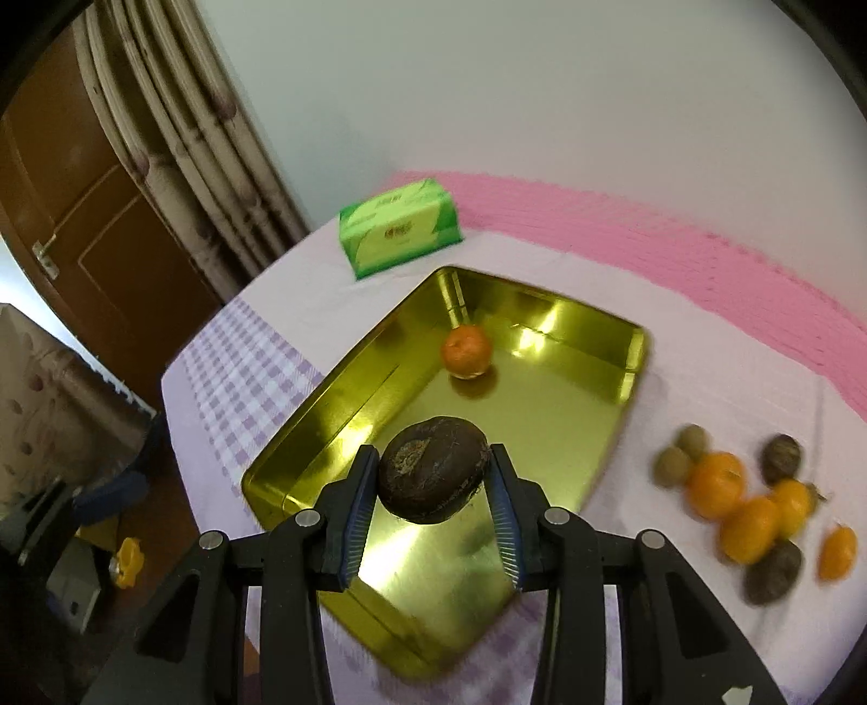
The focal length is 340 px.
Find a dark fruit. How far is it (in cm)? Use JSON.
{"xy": [432, 466], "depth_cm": 9.8}
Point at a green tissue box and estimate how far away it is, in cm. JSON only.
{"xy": [411, 221], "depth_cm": 33.4}
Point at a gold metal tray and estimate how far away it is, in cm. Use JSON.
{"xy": [428, 588], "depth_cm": 16.6}
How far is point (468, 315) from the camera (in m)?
0.285
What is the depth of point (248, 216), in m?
0.953
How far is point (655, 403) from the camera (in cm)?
19.4
